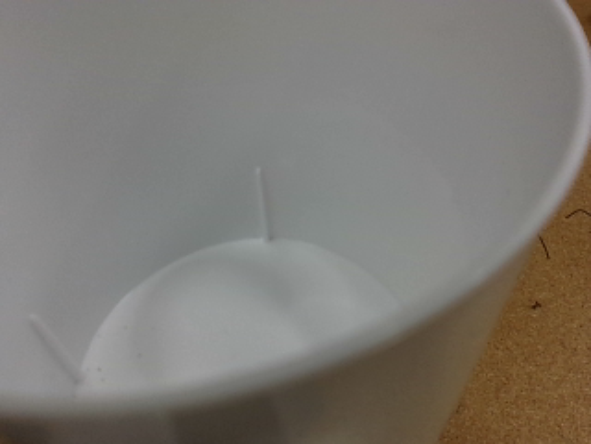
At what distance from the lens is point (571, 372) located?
14.65 inches

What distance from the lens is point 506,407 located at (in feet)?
1.170

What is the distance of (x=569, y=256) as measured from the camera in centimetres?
44.7

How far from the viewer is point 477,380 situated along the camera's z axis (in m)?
0.371

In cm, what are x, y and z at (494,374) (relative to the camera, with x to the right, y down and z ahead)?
(12.4, 10.0, 37.4)

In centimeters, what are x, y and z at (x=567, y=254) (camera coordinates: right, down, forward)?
(20.7, 2.6, 44.8)

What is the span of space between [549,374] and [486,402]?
0.049 m

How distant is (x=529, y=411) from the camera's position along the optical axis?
1.161ft

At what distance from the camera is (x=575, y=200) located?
49.1cm

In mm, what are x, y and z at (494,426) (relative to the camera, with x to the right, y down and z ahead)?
(116, 125, 348)

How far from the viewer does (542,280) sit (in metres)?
0.430

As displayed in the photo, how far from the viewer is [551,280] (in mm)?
430

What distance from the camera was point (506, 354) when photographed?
0.385 m
